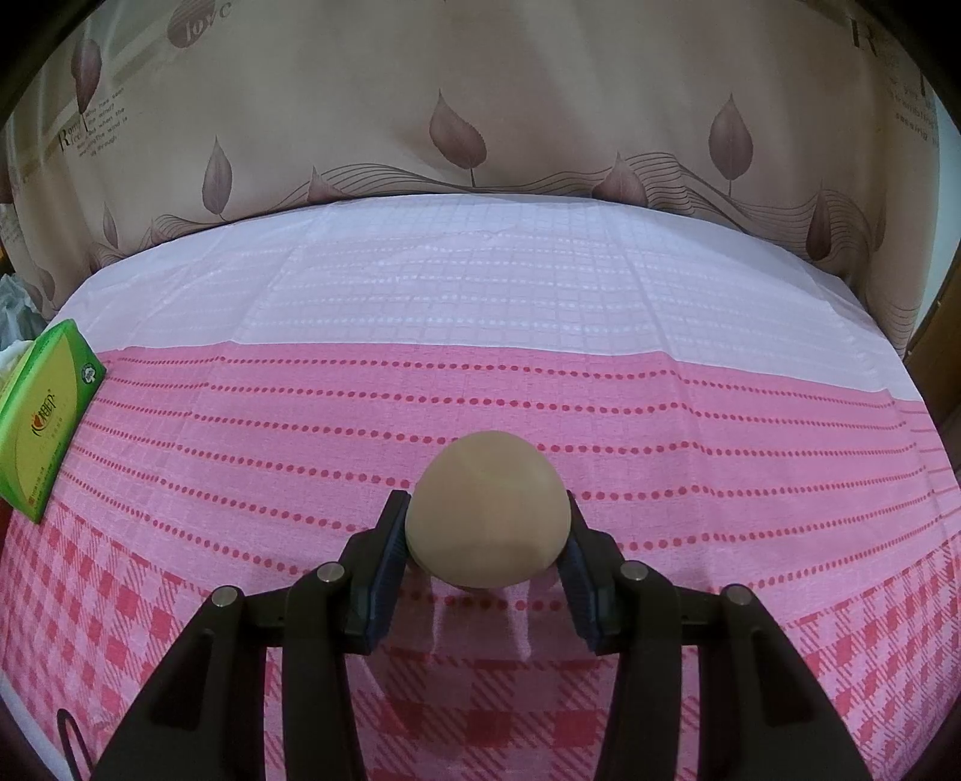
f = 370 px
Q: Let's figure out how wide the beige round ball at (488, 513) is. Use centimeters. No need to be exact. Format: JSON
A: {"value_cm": 4}
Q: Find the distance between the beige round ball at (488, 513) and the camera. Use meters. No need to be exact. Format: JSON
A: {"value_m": 0.09}
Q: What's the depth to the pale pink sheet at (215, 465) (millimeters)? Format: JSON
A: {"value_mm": 129}
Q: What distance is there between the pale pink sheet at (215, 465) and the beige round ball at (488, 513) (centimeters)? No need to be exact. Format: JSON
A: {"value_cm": 12}
